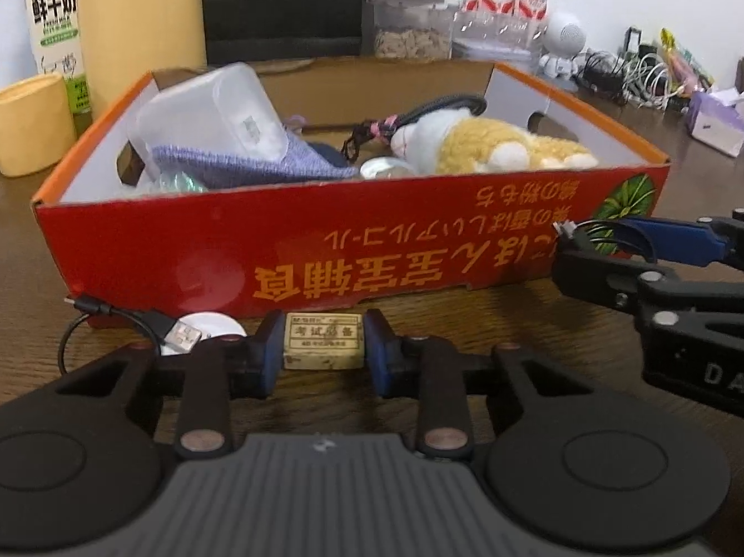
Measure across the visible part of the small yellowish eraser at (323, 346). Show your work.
Actual span ≈ 2.1 cm
Edge pixels: (323, 370), (324, 313)
Span in the image = √((324 − 323)² + (370 − 313)²) = 57 px
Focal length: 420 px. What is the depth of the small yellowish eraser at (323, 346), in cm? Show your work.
Depth = focal length × actual span / span in the image = 420 × 2.1 / 57 = 15.5 cm
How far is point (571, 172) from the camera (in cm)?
16.4
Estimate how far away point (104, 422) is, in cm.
5.8
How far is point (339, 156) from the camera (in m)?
0.278
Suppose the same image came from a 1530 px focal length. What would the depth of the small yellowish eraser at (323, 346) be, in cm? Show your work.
Depth = focal length × actual span / span in the image = 1530 × 2.1 / 57 = 56.4 cm
